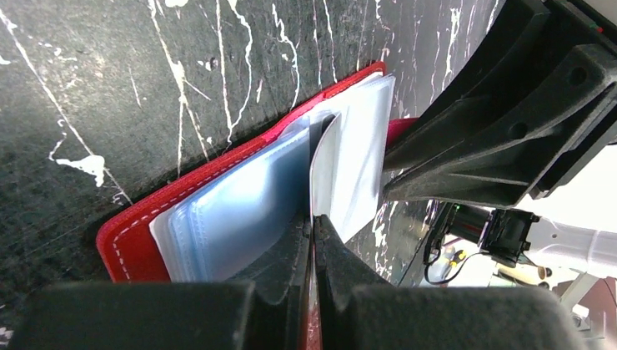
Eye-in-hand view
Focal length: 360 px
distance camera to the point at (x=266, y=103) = 126 mm.
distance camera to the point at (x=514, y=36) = 176 mm.
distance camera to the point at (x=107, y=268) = 92 mm.
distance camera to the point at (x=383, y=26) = 182 mm.
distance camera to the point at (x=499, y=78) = 189 mm.
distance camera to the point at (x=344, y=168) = 179 mm.
